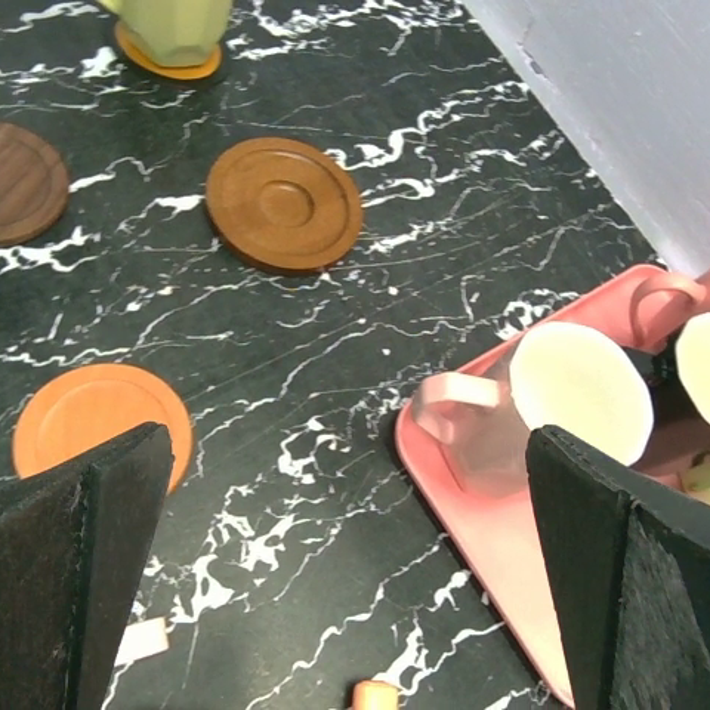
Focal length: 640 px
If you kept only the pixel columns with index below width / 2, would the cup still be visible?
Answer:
no
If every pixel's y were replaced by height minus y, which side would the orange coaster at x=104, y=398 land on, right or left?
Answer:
left
